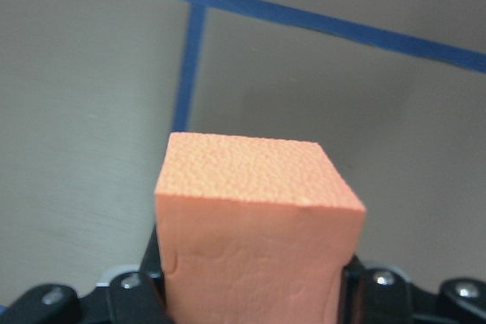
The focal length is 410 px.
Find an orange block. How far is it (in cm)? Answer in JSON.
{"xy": [260, 219], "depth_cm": 11.3}
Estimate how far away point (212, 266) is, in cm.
11.8
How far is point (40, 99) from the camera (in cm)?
24.6
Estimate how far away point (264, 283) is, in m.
0.119
